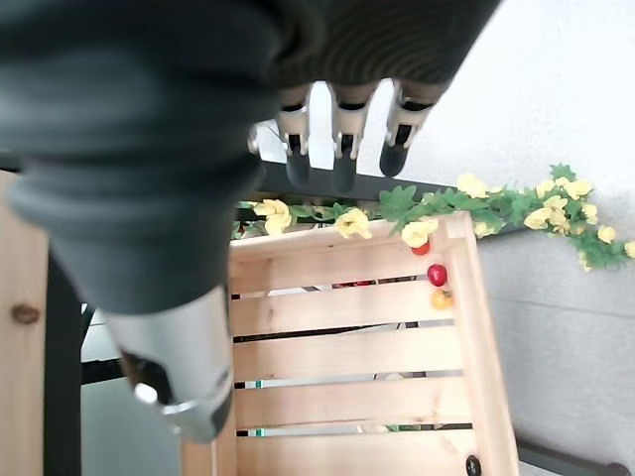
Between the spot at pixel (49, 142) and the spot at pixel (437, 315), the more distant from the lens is the spot at pixel (437, 315).
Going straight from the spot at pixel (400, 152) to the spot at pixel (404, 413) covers 37.6 cm.
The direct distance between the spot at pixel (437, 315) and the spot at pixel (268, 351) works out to 25.1 cm.
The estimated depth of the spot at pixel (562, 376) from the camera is 56.6 cm.
